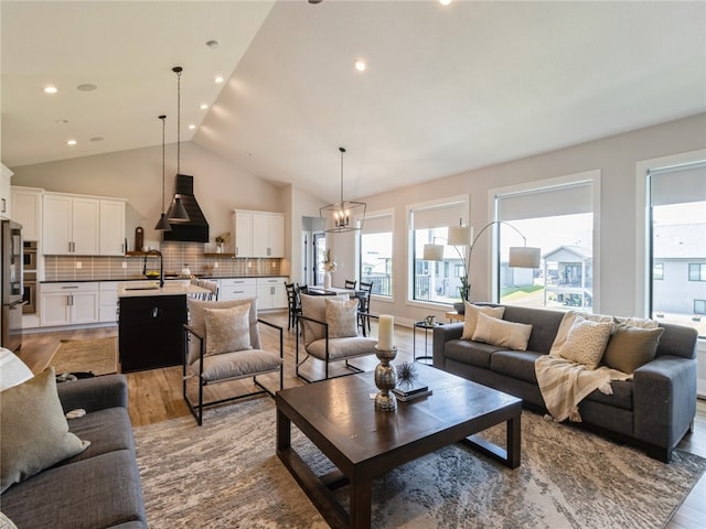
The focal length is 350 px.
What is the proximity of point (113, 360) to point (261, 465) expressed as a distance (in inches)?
135

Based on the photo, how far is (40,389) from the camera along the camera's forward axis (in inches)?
59.1

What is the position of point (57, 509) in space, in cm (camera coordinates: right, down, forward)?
(-103, 86, 123)

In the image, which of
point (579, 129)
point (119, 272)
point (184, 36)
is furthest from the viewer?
point (119, 272)

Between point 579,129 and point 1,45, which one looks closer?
point 1,45

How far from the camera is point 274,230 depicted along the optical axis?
8.93 m

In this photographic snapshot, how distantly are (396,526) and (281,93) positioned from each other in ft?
17.1

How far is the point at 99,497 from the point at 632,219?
5.04 meters

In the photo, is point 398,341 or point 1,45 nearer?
point 1,45

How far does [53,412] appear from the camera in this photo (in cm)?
151

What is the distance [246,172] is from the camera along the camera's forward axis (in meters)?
8.87

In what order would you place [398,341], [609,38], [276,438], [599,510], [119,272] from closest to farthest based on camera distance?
[599,510] < [276,438] < [609,38] < [398,341] < [119,272]

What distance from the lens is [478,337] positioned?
3717mm

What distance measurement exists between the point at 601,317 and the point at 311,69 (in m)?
4.17

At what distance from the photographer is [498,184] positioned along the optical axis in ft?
17.6

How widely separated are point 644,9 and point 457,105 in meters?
1.85

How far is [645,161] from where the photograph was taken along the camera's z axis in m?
3.87

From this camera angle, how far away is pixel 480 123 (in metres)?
4.52

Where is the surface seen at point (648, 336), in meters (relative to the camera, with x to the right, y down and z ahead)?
(2.29, 0.56, 2.74)

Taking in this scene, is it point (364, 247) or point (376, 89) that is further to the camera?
point (364, 247)

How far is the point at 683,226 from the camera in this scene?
370 centimetres

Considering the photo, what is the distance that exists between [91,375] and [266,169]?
630 cm

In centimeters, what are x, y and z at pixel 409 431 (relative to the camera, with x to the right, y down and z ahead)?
(30, 89, 189)
